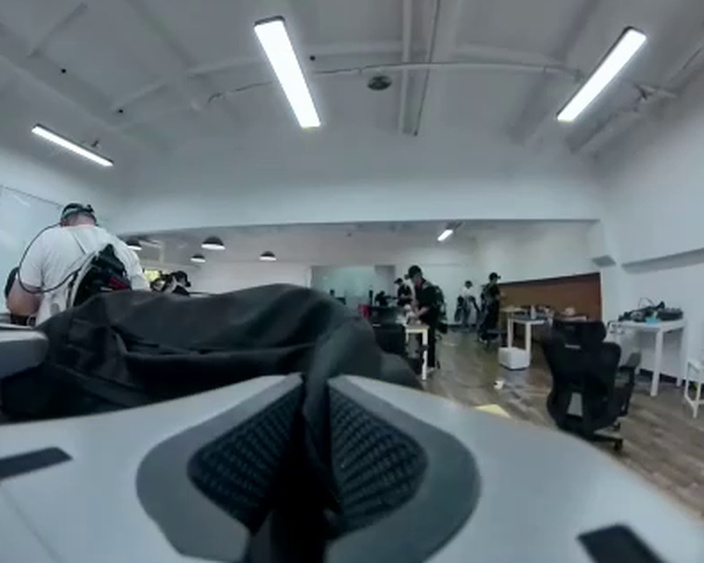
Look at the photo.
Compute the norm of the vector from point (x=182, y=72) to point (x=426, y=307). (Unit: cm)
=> 459.7 centimetres
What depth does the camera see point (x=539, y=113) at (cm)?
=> 268.4 centimetres
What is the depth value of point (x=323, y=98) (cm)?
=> 288.4 centimetres
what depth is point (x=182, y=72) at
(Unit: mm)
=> 2192 millimetres
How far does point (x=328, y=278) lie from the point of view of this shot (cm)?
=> 515.9 centimetres
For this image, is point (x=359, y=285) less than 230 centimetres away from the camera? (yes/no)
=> no
